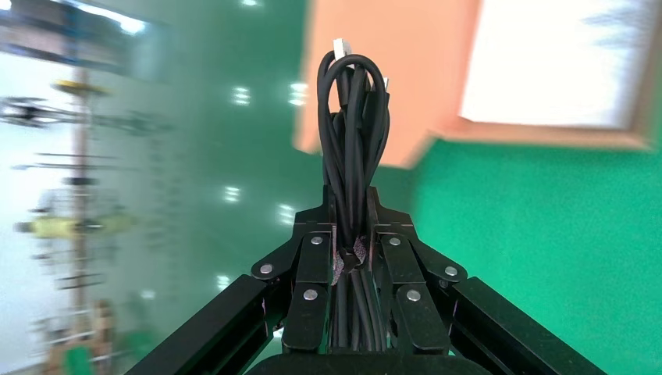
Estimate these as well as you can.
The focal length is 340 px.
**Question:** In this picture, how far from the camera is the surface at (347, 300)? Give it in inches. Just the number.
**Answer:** 6.0

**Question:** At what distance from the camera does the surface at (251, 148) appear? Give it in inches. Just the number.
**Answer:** 30.2

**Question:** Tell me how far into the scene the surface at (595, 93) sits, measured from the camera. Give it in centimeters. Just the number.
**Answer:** 30.9

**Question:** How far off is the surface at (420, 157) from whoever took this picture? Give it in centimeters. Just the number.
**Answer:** 44.2

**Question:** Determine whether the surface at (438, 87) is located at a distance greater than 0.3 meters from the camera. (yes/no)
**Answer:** yes

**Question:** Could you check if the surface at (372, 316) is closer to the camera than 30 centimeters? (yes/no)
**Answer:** yes

